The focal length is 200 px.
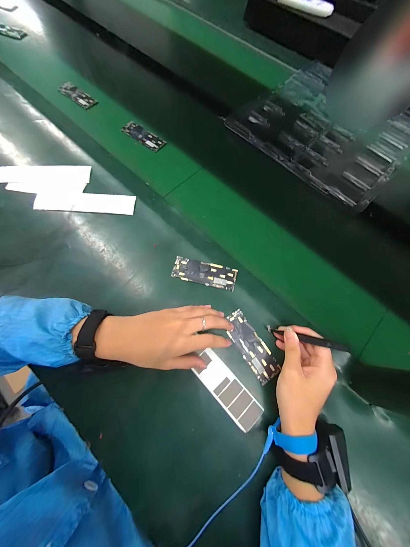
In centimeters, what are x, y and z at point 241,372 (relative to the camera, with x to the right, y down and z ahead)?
(6.2, 16.9, 33.6)

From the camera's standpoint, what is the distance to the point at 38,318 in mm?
271

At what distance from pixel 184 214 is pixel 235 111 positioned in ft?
1.180

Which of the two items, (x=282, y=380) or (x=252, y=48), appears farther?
(x=252, y=48)

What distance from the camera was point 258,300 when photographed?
14.64 inches

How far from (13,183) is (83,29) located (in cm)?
70.8

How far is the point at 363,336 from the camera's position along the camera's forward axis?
0.360 metres

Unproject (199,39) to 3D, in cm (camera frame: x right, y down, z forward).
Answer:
(-1.8, -82.8, 69.8)

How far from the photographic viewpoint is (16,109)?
1.729ft

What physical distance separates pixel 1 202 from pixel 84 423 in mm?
480

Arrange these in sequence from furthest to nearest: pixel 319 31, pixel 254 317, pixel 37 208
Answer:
pixel 319 31 → pixel 37 208 → pixel 254 317

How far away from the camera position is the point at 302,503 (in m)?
0.239

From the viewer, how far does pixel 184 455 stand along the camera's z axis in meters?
0.308

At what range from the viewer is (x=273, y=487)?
0.274m

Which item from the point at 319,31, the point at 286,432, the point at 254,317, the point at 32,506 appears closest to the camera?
the point at 32,506

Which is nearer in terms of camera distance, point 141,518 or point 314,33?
point 141,518

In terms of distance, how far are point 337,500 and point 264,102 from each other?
807 millimetres

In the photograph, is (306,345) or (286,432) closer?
(286,432)

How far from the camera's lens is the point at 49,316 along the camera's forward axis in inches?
10.76

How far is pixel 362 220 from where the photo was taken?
449mm

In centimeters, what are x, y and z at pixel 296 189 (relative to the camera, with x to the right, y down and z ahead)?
(30.5, -27.9, 65.4)

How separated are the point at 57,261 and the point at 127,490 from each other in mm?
408

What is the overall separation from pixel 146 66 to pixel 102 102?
245 millimetres
